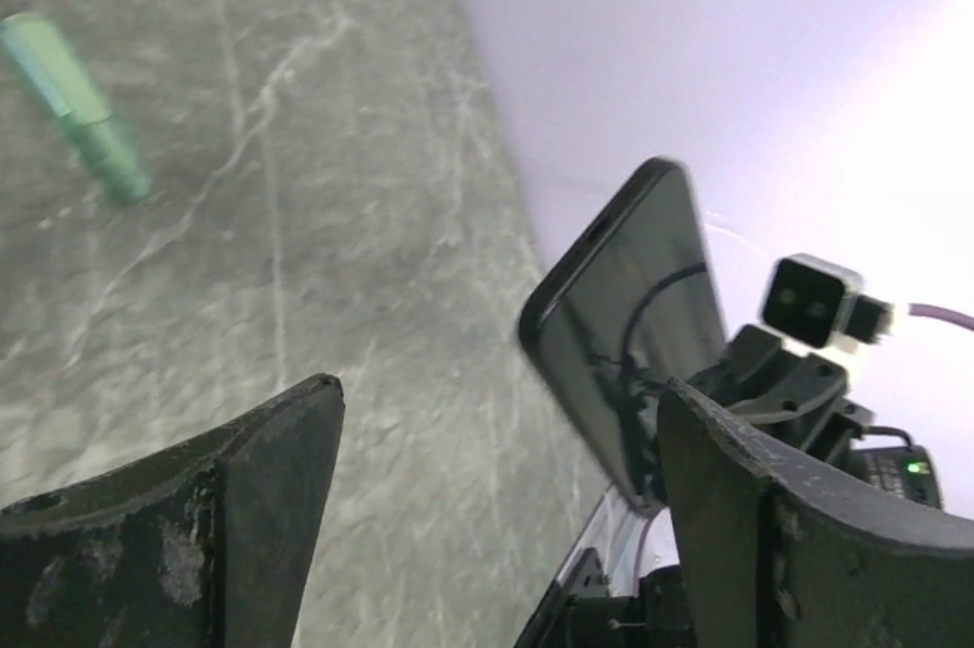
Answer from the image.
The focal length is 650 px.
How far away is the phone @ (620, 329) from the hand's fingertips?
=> 5.5 cm
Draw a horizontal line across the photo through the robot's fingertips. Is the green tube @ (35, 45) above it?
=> yes
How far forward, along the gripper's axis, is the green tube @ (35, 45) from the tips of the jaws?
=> 17.6 cm
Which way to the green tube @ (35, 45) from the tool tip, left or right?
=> left
